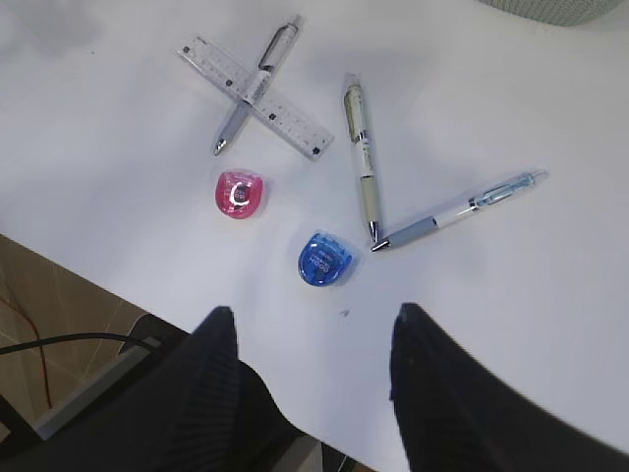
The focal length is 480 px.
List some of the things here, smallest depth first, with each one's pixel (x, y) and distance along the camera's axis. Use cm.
1. pen: [504, 190], 38.4 cm
2. blue plastic sharpener: [323, 260], 38.4 cm
3. pink plastic sharpener: [238, 193], 40.6 cm
4. pen: [356, 112], 41.4 cm
5. clear plastic ruler: [310, 138], 42.4 cm
6. pen: [258, 81], 43.4 cm

